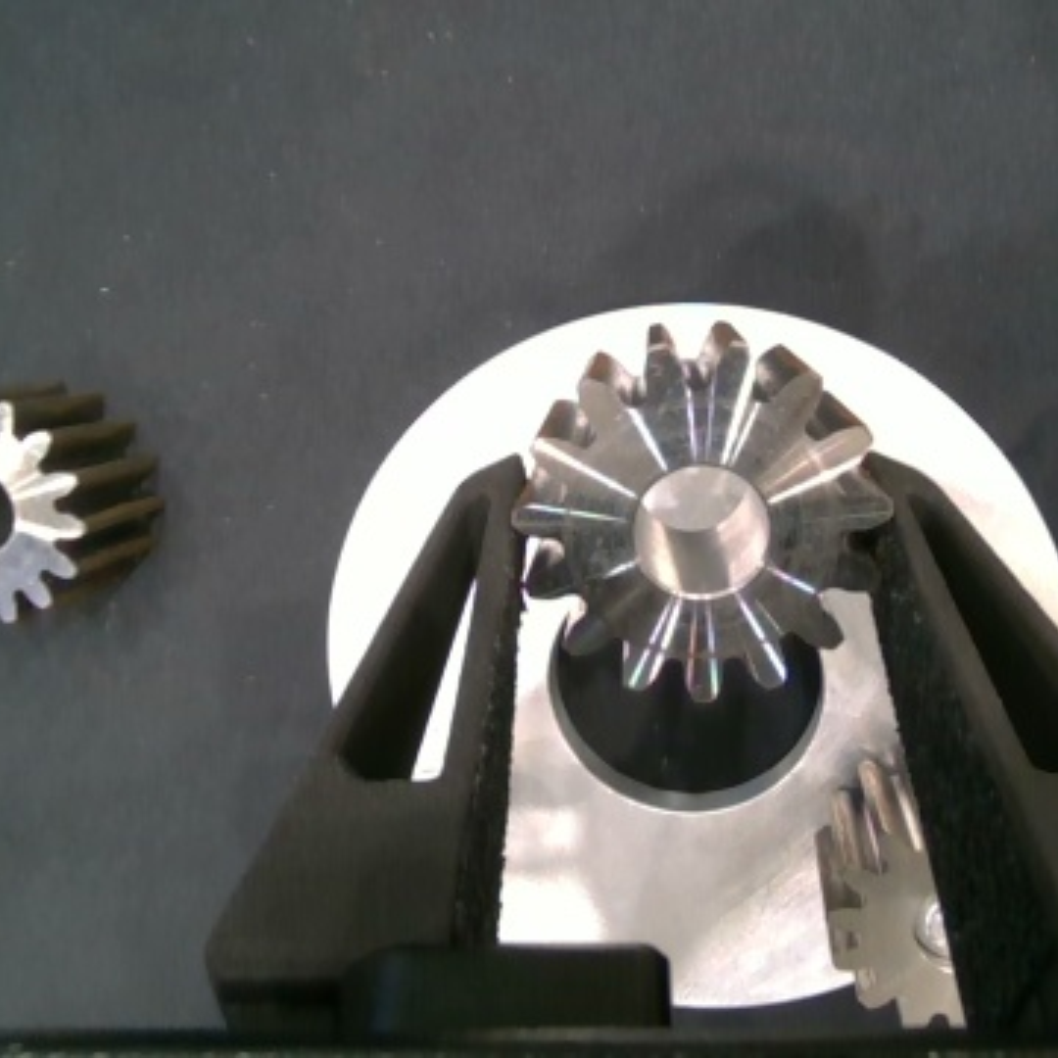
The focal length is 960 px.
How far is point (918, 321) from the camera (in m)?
0.164
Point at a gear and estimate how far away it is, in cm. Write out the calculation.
Pixel: (22, 515)
Endpoints: (1, 392), (30, 604)
Span in pixels = √((30 − 1)² + (604 − 392)²) = 214 px
Real span ≈ 3.7 cm
Distance = focal length × real span ÷ span in pixels = 960 × 3.7 ÷ 214 = 16.6 cm
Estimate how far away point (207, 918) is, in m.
0.212
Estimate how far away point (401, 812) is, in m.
0.074
